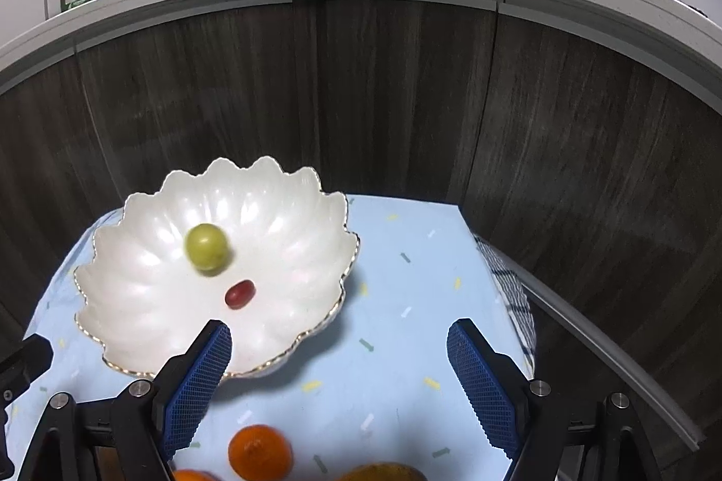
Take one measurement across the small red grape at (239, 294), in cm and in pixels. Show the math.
Real span ≈ 3.3 cm
Edge pixels: (226, 305), (254, 284)
Span in the image = √((254 - 226)² + (305 - 284)²) = 35 px
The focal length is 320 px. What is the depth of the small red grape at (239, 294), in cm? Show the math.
Depth = focal length · real span / span in the image = 320 · 3.3 / 35 = 30.2 cm
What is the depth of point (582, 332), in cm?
32.0
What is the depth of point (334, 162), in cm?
68.1
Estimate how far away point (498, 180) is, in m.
0.36
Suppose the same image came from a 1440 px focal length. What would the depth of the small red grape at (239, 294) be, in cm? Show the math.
Depth = focal length · real span / span in the image = 1440 · 3.3 / 35 = 135.8 cm
